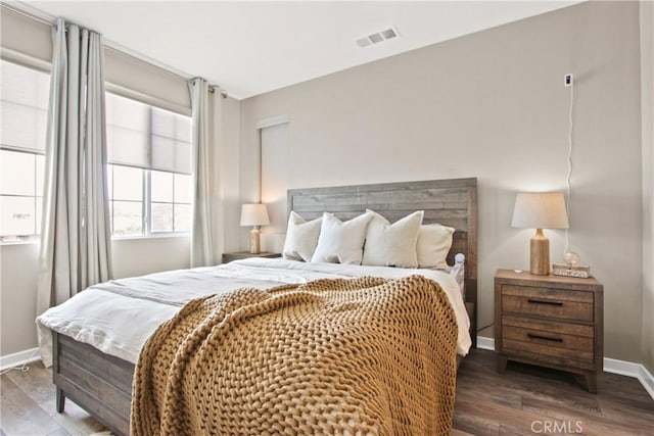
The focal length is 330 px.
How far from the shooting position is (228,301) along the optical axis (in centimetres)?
116

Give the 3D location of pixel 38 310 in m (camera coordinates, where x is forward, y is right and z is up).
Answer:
(2.55, -2.22, -0.72)

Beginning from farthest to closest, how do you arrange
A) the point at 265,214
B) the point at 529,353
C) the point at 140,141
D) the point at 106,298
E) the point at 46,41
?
1. the point at 265,214
2. the point at 140,141
3. the point at 46,41
4. the point at 529,353
5. the point at 106,298

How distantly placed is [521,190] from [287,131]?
2.59 metres

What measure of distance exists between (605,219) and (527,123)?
0.90m

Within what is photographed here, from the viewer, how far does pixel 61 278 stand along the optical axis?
2604 mm

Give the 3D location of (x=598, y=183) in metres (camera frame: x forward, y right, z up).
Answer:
(2.39, 1.96, 0.25)

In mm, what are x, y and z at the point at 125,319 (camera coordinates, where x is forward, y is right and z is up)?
(1443, -879, -441)

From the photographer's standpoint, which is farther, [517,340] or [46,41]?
[46,41]

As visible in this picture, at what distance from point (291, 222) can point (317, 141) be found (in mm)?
997

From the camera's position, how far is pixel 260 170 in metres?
4.29

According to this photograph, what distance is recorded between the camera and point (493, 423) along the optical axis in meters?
1.72

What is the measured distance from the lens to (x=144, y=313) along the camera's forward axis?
1.42 metres

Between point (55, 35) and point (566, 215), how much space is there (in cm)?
412

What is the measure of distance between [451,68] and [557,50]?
2.57 ft

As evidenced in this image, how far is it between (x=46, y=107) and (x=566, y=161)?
4105 millimetres

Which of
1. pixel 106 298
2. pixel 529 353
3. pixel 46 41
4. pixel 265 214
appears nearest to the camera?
pixel 106 298

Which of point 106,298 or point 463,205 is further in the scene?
point 463,205

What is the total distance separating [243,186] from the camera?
173 inches

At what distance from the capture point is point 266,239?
4.17 m

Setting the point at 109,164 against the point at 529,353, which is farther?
the point at 109,164

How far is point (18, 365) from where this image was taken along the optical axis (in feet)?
8.17

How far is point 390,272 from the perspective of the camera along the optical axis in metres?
2.25
